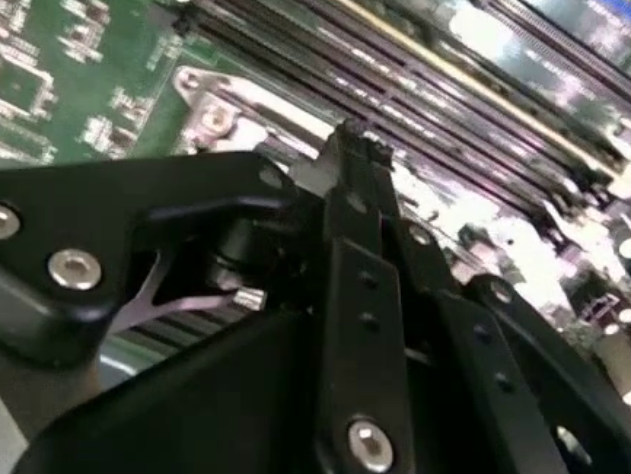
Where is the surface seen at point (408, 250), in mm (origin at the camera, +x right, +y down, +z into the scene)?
(18, 3, 116)

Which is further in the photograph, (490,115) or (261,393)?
(490,115)

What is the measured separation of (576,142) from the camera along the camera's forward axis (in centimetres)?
15.9

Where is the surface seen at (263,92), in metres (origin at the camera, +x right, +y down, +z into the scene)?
(-0.016, -0.044, 0.175)

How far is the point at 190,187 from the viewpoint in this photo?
98 millimetres

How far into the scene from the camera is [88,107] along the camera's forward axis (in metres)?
0.18

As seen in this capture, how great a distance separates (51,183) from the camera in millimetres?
83

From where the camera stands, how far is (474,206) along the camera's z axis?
7.97 inches

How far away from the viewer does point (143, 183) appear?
93mm

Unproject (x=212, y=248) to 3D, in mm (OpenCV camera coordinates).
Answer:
(-19, 2, 107)

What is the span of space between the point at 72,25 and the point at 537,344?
15.0 centimetres

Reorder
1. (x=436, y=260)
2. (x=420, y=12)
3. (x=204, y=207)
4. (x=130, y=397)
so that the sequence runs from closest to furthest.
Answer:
(x=130, y=397) < (x=204, y=207) < (x=436, y=260) < (x=420, y=12)

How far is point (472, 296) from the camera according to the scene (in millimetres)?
116

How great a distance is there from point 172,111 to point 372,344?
0.13 metres

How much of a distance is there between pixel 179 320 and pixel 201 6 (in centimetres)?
12.2

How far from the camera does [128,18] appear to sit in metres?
0.16

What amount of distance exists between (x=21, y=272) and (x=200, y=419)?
27 mm

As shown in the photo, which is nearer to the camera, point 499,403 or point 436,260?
point 499,403

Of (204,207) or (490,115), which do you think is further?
(490,115)

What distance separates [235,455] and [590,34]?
0.528 feet

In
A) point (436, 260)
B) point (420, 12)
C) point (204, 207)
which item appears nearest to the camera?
point (204, 207)

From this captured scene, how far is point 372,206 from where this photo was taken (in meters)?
0.12
